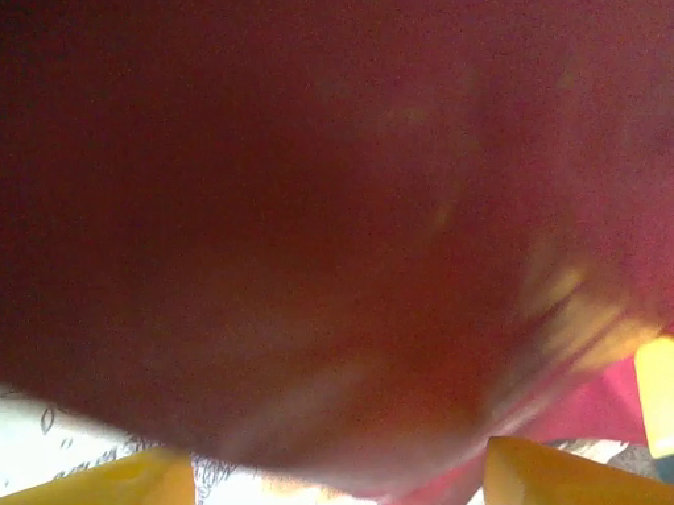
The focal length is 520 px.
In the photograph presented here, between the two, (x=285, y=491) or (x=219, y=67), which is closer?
(x=219, y=67)

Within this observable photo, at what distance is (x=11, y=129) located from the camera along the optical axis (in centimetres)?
6.1

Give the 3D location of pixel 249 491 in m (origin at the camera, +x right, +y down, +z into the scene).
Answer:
(-0.028, 0.077, 0.161)

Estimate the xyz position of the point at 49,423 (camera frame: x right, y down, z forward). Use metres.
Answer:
(-0.055, 0.033, 0.094)

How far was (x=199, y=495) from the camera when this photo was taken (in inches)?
5.66

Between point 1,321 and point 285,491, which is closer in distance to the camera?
point 1,321

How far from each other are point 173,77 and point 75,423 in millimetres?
71

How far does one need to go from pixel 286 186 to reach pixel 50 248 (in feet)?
0.119

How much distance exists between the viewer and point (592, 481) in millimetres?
71

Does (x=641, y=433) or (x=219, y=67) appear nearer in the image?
(x=219, y=67)

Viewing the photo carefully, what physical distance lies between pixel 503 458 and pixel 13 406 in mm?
84

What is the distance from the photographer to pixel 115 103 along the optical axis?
0.065 m

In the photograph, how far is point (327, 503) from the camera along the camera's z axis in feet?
0.690

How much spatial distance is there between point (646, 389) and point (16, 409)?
0.195m

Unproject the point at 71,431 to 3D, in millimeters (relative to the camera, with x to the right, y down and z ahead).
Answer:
(-53, 36, 99)

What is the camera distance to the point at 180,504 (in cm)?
8.6

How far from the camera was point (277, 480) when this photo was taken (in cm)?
16.9

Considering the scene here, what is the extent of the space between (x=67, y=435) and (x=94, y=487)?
0.032 m

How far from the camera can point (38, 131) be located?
6.2 centimetres

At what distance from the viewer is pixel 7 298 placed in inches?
2.87
